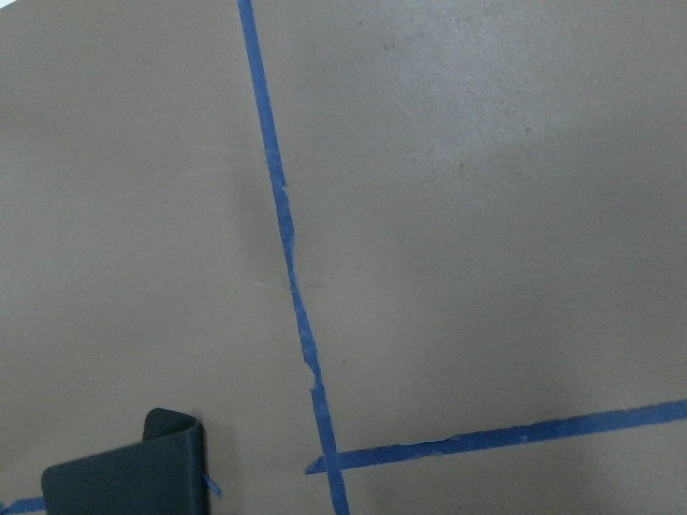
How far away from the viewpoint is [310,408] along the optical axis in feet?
1.028

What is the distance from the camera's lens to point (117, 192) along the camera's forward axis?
14.58 inches

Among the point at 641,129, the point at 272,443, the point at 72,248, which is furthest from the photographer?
the point at 72,248

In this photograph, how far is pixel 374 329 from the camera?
305 mm

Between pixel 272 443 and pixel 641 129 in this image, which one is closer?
pixel 641 129

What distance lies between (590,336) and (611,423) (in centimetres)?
4.7

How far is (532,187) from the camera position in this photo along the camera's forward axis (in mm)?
285

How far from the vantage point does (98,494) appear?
347mm

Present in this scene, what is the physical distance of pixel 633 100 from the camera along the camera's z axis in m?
0.273

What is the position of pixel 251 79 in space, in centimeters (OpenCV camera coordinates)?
(-6.4, -12.2, 34.4)

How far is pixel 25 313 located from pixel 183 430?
168mm

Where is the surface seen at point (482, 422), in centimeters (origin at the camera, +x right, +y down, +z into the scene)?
(7.9, 9.5, 28.3)

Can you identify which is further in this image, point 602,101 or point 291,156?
point 291,156

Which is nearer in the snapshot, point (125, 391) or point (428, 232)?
point (428, 232)

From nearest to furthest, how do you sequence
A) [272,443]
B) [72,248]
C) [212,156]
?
[272,443]
[212,156]
[72,248]

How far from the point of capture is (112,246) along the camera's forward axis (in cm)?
36.8

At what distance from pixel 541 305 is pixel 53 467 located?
0.360m

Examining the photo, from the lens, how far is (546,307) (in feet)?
0.912

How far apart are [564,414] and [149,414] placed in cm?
26.8

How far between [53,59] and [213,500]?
36.1 centimetres

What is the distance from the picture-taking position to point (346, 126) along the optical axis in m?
0.321

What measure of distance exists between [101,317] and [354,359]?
19.6cm

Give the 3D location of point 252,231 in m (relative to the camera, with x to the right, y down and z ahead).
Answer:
(-0.062, -0.017, 0.335)
